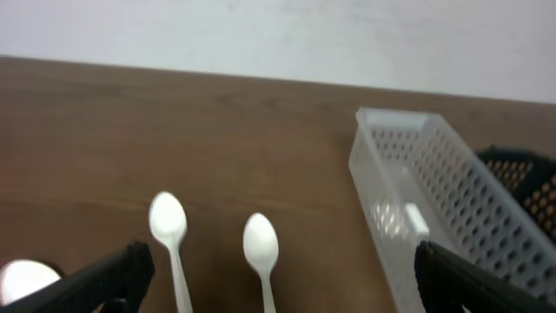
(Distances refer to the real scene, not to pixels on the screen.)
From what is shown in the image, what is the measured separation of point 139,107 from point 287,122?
0.253m

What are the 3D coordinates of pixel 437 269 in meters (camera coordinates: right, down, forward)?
(0.046, 0.033, 0.082)

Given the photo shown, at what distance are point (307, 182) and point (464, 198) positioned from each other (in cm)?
19.5

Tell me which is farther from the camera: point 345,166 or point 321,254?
point 345,166

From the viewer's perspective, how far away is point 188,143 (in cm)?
42.5

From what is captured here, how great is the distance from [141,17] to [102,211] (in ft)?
1.226

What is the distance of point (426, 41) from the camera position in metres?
0.568

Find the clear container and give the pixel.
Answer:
(434, 200)

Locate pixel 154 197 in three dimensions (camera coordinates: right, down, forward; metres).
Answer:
(-0.155, 0.050, 0.345)

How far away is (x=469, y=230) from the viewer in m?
0.330

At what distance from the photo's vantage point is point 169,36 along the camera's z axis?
537 millimetres

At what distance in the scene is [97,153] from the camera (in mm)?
386

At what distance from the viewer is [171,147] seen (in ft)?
1.359

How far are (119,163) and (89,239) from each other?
0.377ft

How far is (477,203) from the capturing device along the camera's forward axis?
0.321 m

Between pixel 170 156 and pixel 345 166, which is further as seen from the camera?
pixel 345 166

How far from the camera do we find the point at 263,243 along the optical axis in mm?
309

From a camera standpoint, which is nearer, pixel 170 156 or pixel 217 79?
pixel 170 156

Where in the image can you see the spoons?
[168,221]
